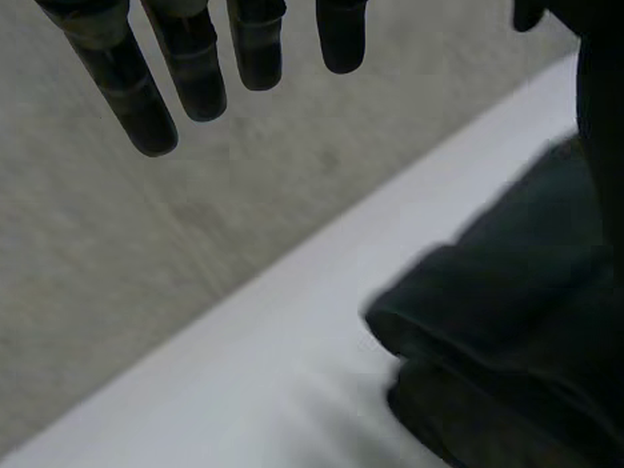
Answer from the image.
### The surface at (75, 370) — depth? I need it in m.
That's 0.596 m.

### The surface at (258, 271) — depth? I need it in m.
That's 0.667 m.

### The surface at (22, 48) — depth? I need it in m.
That's 0.570 m.

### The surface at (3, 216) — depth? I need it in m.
That's 0.568 m.

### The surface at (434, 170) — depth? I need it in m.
That's 0.657 m.

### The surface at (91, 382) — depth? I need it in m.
That's 0.602 m.

